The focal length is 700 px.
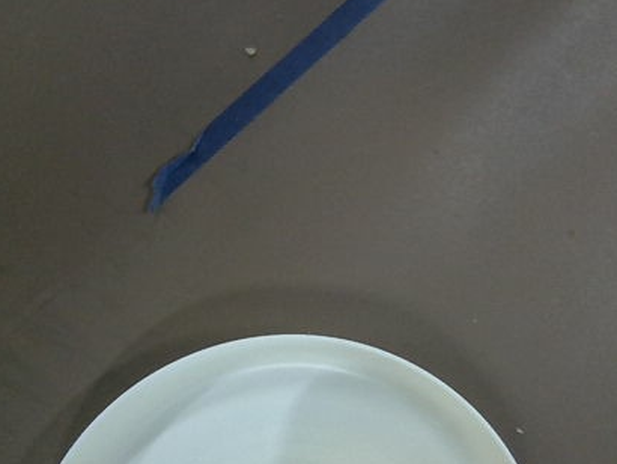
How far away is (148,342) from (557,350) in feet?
0.520

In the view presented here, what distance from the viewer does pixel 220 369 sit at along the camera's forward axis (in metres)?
0.255

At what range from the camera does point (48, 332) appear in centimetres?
26.7

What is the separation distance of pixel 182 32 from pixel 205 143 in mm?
44

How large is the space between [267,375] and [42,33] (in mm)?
155

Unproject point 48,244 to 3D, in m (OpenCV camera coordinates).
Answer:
(-0.098, 0.005, 0.269)

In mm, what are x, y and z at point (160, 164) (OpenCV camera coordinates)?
(-56, -25, 271)

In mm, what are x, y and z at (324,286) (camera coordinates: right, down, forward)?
(6, 21, 269)

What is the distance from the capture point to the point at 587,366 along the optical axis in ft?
0.876

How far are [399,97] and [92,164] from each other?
120 millimetres

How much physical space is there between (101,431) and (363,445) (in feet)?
0.311

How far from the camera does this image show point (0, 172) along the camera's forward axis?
0.271m

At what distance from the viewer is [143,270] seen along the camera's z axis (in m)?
0.269

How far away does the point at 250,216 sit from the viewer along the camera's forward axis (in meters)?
0.270

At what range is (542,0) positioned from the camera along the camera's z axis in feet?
0.906

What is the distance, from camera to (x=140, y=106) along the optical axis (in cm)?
27.3

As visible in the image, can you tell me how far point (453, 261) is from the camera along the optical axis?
269 mm

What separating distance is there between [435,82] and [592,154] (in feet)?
0.224
